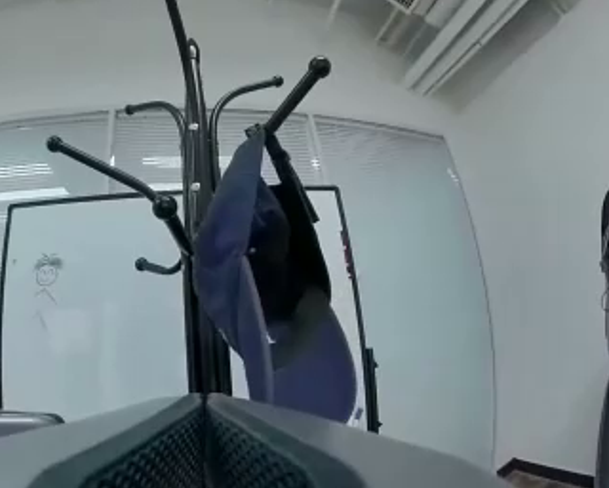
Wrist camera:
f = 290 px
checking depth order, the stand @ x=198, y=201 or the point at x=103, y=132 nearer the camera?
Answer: the stand @ x=198, y=201
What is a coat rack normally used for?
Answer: Hanging coats and hats
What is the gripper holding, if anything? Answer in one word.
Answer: Nothing
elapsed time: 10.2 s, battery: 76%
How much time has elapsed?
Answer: The elapsed time is 10.2 seconds.
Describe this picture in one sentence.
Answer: A blue cap hangs from a black coat rack in a room with pale walls, with a whiteboard bearing a small doodle behind it.
